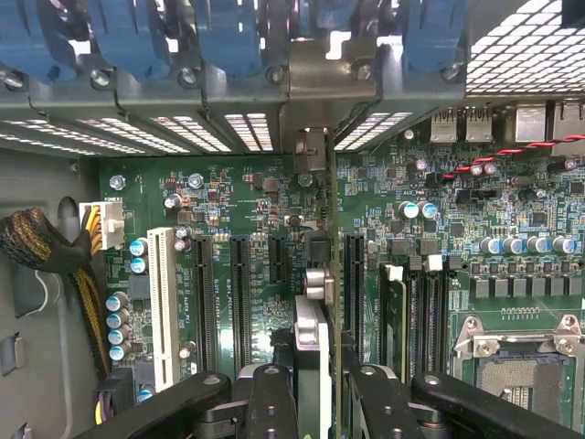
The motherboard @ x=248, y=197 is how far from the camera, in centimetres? 19.4
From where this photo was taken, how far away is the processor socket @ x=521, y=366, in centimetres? 20.2
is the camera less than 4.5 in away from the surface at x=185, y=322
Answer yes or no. no
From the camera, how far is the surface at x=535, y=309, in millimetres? 201
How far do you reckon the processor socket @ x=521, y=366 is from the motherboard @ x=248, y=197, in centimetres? 18.1
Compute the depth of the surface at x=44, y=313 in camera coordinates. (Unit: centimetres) 15.8
